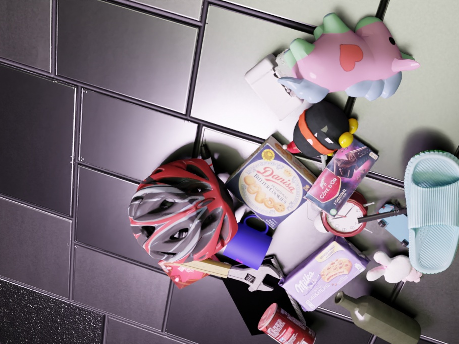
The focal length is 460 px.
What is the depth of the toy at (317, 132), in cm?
86.4
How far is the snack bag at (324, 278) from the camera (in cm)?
101.6
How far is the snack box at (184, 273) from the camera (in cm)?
110.5
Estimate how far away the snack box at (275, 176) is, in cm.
95.6
